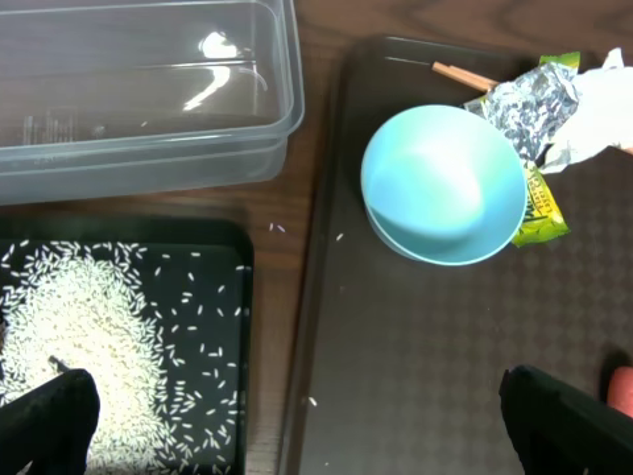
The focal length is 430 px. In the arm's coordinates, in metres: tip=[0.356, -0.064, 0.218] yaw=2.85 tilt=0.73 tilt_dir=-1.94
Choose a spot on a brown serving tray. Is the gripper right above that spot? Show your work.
Brown serving tray: pixel (417, 329)
Where the gripper would land: (276, 367)
Offset right in the image ≈ 0.105 m
Offset up in the image ≈ 0.028 m
Image right, in the arm's axes = (cos(yaw), sin(yaw)) = (cos(2.85), sin(2.85)) = (-0.958, 0.287)
Image up, in the arm's axes = (-sin(yaw), cos(yaw)) = (-0.287, -0.958)
Move = offset right × image right + offset up × image up = 0.105 × (-0.958, 0.287) + 0.028 × (-0.287, -0.958) = (-0.109, 0.003) m
Target = tip + move = (0.356, -0.064) + (-0.109, 0.003) = (0.247, -0.061) m
Length of the move = √((-0.109)² + 0.003²) = 0.109 m
Lined up (within 0.02 m)? 0.109 ≥ 0.02, so no
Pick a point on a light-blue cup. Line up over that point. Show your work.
Light-blue cup: pixel (443, 180)
Where the gripper would land: (276, 367)
Offset right in the image ≈ 0.132 m
Offset up in the image ≈ 0.146 m
Image right, in the arm's axes = (cos(yaw), sin(yaw)) = (cos(2.85), sin(2.85)) = (-0.958, 0.287)
Image up, in the arm's axes = (-sin(yaw), cos(yaw)) = (-0.287, -0.958)
Move = offset right × image right + offset up × image up = 0.132 × (-0.958, 0.287) + 0.146 × (-0.287, -0.958) = (-0.168, -0.102) m
Target = tip + move = (0.356, -0.064) + (-0.168, -0.102) = (0.188, -0.166) m
Length of the move = √((-0.168)² + (-0.102)²) = 0.197 m
Lined up already (within 0.02 m)? 0.197 ≥ 0.02, so no
